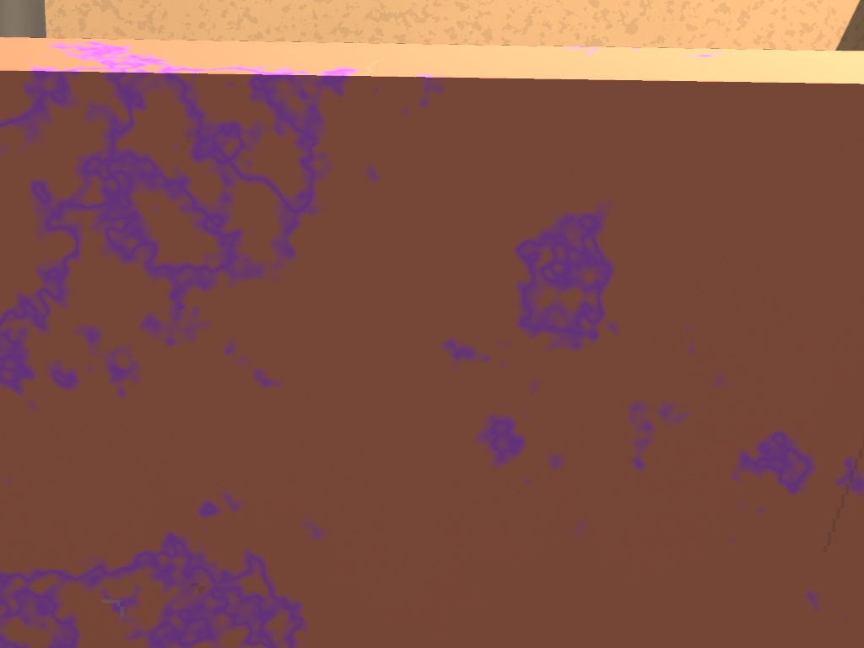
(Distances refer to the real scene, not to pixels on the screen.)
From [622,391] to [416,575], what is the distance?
3.6 centimetres

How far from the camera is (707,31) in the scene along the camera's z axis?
132.2 cm

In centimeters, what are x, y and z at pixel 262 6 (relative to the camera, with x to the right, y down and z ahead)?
(-6.7, -12.6, 132.5)

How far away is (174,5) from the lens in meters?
1.326

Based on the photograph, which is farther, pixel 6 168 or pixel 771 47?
pixel 771 47

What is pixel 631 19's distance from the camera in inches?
52.03

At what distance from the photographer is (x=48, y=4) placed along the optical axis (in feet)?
4.355

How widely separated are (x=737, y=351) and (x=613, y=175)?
2.9cm

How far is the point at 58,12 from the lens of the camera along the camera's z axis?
132.8 centimetres

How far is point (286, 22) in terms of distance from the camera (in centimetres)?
132.6

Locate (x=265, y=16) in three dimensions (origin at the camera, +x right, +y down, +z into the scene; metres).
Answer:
(-0.066, -0.122, 1.326)

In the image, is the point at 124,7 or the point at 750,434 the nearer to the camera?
the point at 750,434

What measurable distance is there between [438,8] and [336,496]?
902 mm

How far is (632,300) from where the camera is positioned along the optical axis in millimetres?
428

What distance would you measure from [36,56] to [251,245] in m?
0.036

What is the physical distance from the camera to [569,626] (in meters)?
0.440

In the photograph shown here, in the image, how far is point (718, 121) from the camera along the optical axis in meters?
0.421

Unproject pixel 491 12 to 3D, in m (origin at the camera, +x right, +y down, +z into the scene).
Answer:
(0.024, -0.124, 1.323)

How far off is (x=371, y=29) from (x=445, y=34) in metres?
0.029

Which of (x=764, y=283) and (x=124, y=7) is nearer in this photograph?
(x=764, y=283)

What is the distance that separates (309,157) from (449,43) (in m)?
0.912
